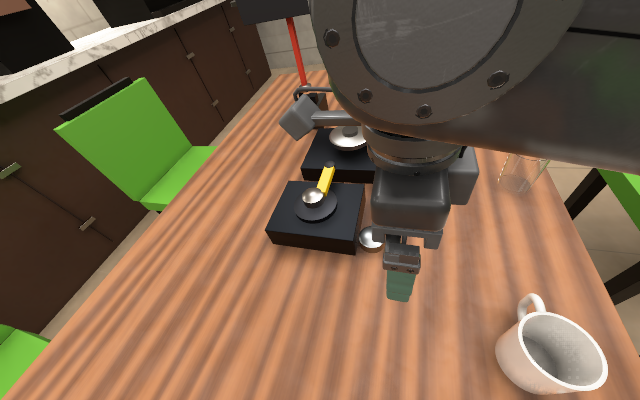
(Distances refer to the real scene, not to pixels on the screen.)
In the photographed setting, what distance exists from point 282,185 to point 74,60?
1.631 metres

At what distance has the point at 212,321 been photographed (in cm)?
47.8

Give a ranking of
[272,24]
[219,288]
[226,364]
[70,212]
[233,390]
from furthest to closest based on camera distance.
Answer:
[272,24], [70,212], [219,288], [226,364], [233,390]

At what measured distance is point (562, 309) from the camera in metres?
0.383

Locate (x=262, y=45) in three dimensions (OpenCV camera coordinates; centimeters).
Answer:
(-86.1, -231.3, 359.1)

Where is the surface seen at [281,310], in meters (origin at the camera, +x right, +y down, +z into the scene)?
(-0.075, 0.215, 0.466)

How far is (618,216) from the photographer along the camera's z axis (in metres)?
1.233

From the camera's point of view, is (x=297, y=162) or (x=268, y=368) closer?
(x=268, y=368)

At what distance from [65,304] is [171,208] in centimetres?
152.6

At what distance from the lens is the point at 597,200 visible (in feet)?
4.308

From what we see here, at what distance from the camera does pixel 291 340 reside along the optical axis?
16.83 inches

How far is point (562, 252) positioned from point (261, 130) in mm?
935

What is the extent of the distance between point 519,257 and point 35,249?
2.210 metres

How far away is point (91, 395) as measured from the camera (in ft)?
1.407

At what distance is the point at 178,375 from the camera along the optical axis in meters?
0.424

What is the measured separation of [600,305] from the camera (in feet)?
1.238

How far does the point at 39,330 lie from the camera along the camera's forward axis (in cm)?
141.1

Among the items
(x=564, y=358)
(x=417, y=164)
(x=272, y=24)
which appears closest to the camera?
(x=417, y=164)

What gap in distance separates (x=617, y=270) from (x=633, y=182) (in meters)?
0.544

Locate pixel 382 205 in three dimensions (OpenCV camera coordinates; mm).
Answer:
(39, 3, 151)

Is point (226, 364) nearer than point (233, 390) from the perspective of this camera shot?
No

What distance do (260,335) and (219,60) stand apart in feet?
9.714

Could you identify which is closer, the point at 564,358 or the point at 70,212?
the point at 564,358
